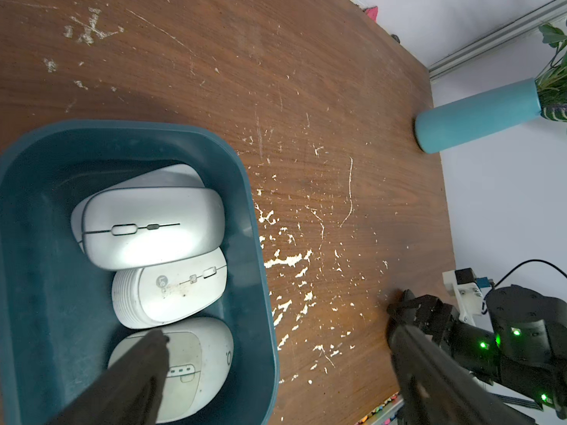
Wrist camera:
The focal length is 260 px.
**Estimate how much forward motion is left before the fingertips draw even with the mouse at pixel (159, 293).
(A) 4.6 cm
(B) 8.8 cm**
B

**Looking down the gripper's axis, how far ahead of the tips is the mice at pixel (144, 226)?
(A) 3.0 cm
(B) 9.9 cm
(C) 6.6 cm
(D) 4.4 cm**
B

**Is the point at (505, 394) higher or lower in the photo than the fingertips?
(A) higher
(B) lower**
B

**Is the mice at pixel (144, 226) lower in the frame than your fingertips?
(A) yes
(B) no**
B

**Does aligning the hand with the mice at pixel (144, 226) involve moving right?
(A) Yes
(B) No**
B

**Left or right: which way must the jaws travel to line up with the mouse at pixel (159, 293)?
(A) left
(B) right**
A

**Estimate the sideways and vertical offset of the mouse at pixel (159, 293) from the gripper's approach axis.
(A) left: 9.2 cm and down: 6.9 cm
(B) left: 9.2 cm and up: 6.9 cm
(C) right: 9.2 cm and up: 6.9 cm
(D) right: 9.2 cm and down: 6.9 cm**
A

